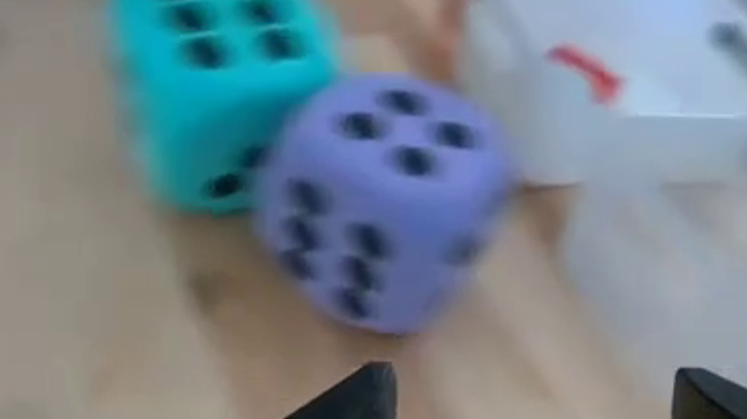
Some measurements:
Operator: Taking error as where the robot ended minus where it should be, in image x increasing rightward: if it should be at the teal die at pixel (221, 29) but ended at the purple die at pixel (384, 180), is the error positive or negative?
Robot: positive
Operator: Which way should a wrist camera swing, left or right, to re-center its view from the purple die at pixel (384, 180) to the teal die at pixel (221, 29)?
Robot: left
